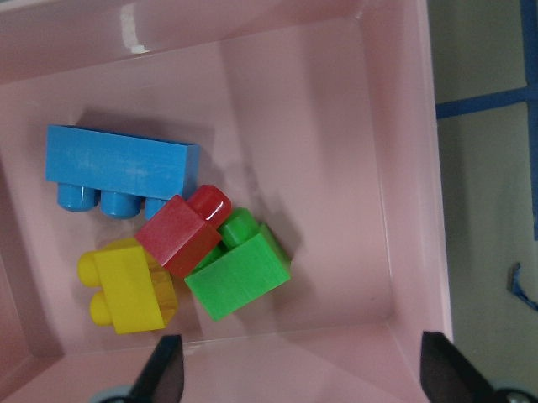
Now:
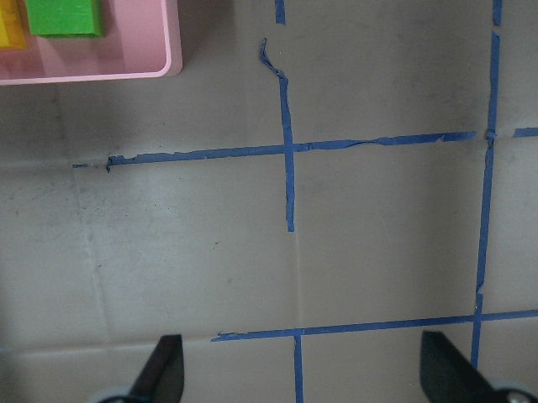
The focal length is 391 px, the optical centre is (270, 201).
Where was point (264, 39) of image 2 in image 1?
[517, 265]
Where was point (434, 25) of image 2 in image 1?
out of view
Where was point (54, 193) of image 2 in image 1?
out of view
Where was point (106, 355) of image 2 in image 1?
out of view
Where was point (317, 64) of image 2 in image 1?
out of view
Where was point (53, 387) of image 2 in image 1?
out of view
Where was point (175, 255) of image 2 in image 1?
out of view
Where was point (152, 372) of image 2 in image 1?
on the gripper
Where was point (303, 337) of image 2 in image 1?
out of view
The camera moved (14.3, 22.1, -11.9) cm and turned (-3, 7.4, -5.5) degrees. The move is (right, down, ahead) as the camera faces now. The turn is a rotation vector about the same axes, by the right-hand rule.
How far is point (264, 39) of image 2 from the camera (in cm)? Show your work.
In image 1: (517, 265)
Lens distortion: small
Without the rotation = (517, 265) rotated by (3, -7.4, 5.5) degrees = (444, 260)
Shift in y = 260 - 39 = 221 px
Pixels from centre = 260 - 201 = 59 px
Depth = (focal length · move down - pixels from centre · move ahead) / shift = (391 · 22.1 - 59 · (-11.9)) / 221 = (8641.1 - (-702.1)) / 221 = 9343.2 / 221 = 42.3 cm
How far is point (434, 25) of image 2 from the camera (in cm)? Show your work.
In image 1: out of view, so can't triangulate
Estimated depth ≈ 42.8 cm
